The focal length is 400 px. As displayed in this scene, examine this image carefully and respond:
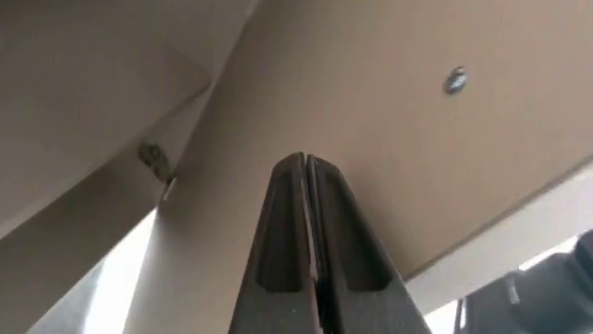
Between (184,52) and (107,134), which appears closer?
(107,134)

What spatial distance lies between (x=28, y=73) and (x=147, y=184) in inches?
11.91

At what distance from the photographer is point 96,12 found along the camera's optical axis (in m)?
0.422

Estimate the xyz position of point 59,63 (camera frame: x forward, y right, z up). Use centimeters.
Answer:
(34.9, -21.0, 9.2)

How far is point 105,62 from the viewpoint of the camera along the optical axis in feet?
1.262

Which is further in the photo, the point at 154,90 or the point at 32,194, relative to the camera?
the point at 154,90

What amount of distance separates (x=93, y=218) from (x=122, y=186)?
0.234 ft

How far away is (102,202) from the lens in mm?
544

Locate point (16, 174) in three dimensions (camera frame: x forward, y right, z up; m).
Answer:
(0.265, -0.193, -0.005)

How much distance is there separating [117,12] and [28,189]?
25.9 centimetres

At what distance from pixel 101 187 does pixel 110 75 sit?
0.235 metres

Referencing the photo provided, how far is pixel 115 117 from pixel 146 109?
36mm

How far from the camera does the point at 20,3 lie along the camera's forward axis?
0.368 metres

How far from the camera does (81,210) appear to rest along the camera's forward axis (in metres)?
0.518

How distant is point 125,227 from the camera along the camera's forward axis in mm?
545

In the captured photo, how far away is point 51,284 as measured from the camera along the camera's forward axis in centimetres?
44.5

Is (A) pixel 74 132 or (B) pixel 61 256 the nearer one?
(A) pixel 74 132

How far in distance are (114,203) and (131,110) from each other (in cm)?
23.9

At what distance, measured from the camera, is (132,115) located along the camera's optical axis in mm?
363

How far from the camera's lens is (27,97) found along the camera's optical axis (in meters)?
0.308

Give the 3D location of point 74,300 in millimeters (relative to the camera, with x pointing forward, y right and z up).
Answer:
(633, -369, -221)
